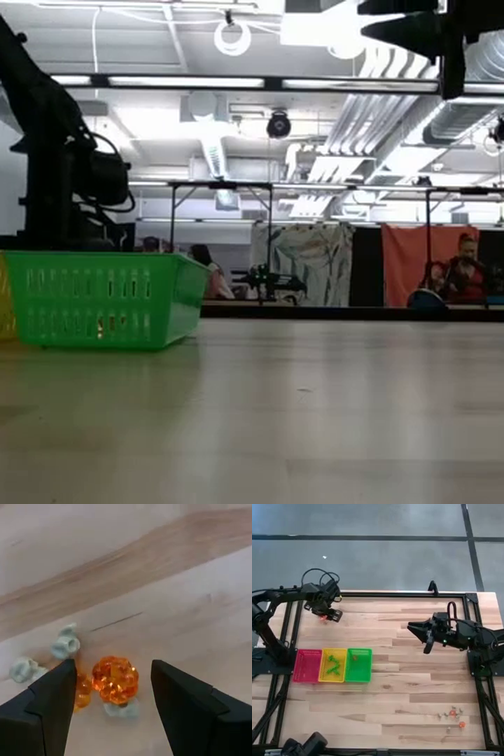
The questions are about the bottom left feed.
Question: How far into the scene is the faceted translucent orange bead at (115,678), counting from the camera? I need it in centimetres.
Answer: 10.7cm

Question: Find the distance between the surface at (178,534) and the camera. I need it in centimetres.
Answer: 10.1cm

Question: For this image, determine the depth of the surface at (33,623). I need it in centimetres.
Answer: 10.5cm

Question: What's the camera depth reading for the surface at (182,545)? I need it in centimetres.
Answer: 10.2cm

